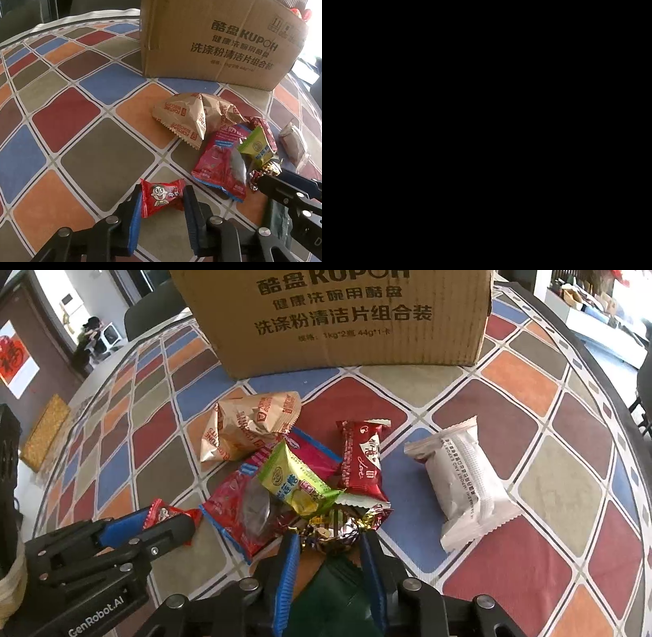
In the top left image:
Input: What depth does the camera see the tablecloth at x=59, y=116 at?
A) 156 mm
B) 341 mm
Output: A
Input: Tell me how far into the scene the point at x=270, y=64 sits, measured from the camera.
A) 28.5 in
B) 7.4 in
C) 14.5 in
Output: B
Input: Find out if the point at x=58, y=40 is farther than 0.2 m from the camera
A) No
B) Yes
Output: B
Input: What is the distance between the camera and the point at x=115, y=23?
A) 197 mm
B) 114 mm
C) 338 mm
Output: C
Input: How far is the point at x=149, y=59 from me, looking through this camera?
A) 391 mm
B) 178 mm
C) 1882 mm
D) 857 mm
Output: B
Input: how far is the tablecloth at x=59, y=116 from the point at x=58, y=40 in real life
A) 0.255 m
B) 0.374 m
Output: A
